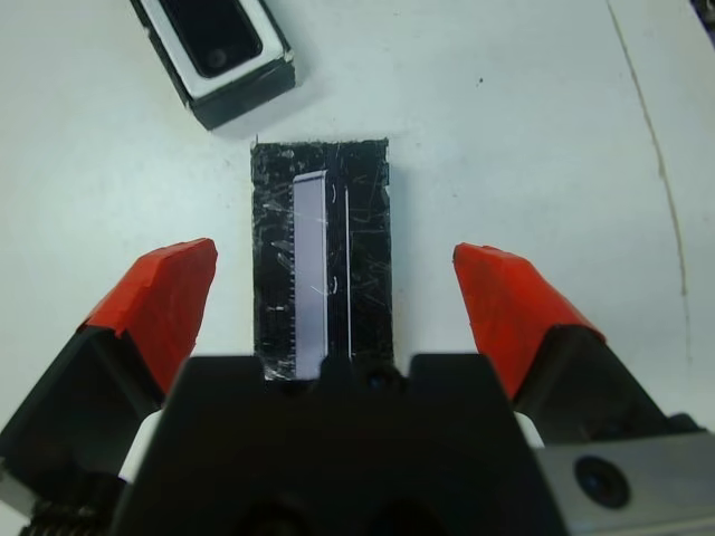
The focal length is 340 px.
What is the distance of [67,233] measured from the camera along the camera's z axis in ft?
0.529

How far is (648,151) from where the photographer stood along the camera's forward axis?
0.508 feet

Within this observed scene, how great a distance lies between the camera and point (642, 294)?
15.4cm

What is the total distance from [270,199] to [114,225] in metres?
0.085

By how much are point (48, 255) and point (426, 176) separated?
0.607 ft

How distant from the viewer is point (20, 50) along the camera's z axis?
0.163 m

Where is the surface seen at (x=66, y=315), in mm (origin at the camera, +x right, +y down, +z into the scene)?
(-130, 16, 161)

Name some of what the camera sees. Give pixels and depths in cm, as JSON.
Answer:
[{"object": "lid", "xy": [325, 268], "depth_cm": 13.2}]

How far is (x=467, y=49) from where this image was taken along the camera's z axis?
157 mm

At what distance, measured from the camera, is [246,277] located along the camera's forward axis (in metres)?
0.159

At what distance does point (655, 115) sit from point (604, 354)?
6.37 inches

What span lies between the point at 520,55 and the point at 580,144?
1.99 inches

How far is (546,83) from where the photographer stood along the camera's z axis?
0.156 meters

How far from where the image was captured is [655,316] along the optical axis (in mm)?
154

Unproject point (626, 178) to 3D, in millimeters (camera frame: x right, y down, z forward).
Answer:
(135, -48, 155)
